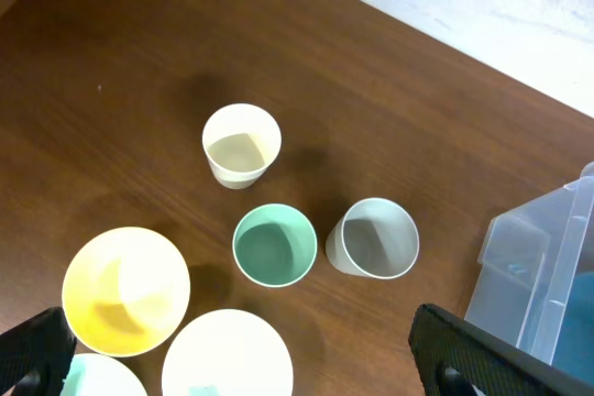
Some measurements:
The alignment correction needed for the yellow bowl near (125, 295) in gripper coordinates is 12.7 cm left and 18.9 cm down.
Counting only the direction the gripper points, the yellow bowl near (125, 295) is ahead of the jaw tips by 22.6 cm.
